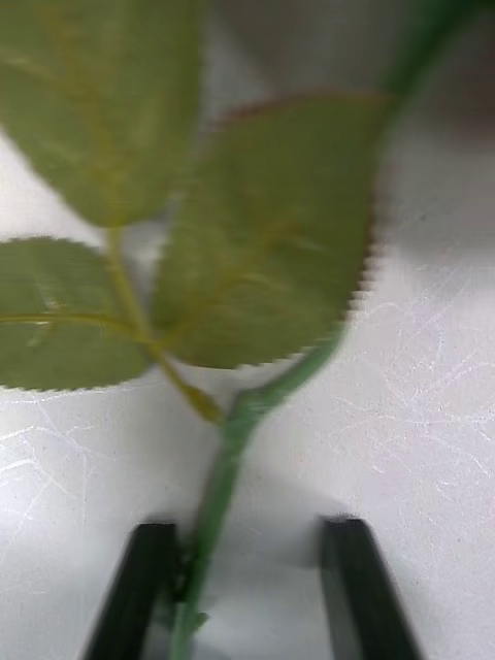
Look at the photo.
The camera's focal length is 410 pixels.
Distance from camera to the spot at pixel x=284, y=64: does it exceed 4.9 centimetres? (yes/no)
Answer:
Yes
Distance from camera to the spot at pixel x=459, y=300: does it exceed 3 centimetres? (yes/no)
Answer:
Yes
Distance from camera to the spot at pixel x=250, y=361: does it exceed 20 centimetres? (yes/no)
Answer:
No
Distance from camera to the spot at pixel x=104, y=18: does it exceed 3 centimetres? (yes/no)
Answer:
Yes
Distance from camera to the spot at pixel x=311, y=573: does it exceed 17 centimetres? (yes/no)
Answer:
No
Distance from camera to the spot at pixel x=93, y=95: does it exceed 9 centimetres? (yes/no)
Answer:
No
